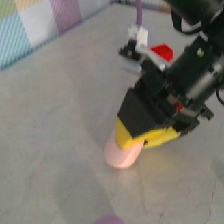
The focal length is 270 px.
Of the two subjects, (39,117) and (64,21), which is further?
(64,21)

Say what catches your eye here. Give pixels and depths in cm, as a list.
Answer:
- pink case (121, 152): 32.7 cm

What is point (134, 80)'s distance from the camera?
489 millimetres

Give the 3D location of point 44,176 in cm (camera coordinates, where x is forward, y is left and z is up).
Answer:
(35.1, 8.8, -8.4)

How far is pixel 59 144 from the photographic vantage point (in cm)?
39.0

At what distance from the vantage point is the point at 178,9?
256 millimetres

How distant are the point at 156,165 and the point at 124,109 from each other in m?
0.093

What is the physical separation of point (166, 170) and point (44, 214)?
15.8 centimetres

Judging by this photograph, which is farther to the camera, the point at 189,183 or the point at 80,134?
the point at 80,134

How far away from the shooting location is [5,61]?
0.587 meters

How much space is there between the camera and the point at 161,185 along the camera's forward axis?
1.054 feet

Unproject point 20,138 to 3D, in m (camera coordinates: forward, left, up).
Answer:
(0.407, 0.137, -0.041)

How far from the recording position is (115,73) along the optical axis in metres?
0.512

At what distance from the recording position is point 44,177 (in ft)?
1.142

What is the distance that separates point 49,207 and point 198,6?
0.879ft

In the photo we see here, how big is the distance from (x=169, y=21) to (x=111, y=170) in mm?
450

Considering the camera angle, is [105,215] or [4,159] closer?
[105,215]

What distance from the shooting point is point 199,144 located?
0.363m
